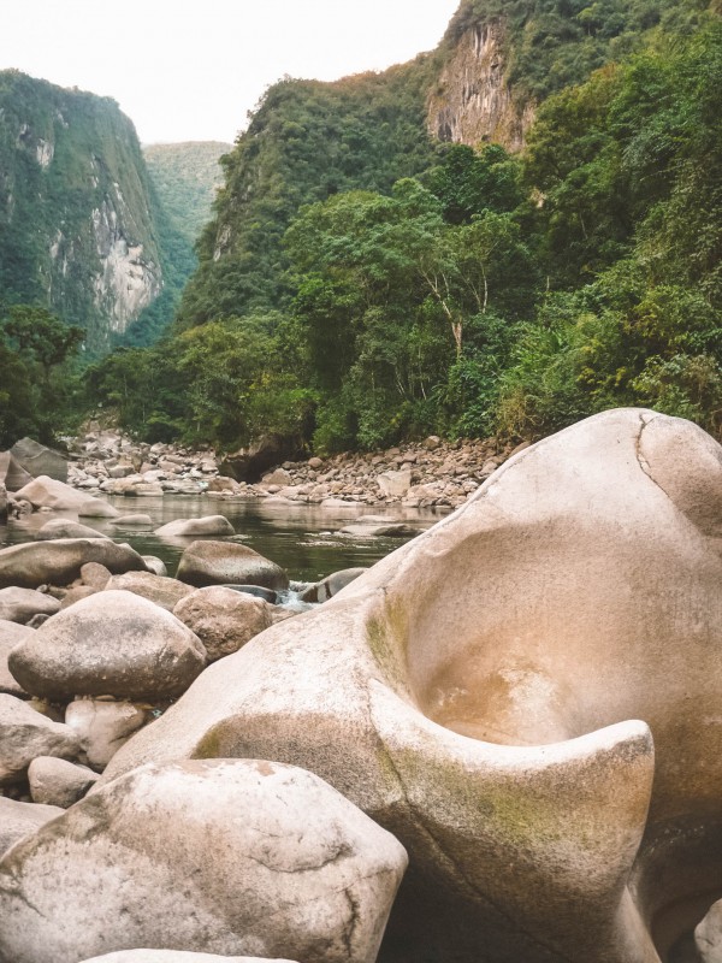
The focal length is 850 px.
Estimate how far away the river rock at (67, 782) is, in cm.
392.6
